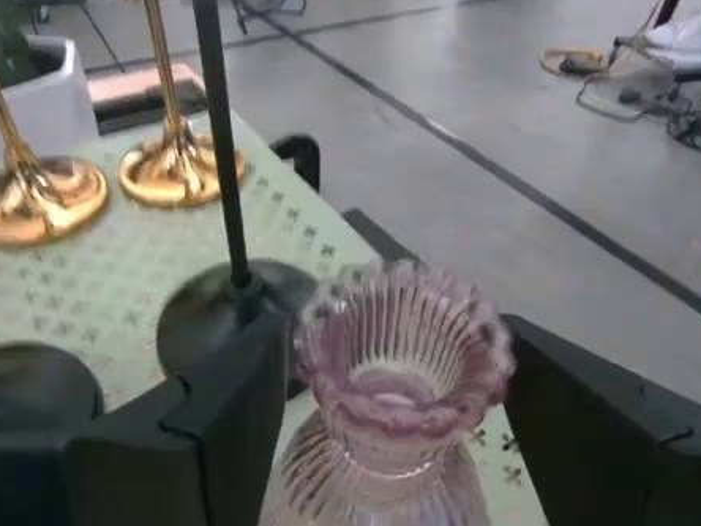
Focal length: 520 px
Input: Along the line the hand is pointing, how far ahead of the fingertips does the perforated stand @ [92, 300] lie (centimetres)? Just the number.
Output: 9.0
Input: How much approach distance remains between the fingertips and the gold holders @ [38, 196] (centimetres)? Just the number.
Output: 13.3
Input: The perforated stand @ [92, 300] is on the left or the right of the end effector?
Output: left
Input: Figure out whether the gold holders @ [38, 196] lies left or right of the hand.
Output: left
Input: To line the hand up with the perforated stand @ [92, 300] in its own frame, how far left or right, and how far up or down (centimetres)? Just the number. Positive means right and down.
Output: (-11.4, 3.6)
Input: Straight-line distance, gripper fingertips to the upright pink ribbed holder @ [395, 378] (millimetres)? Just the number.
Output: 12
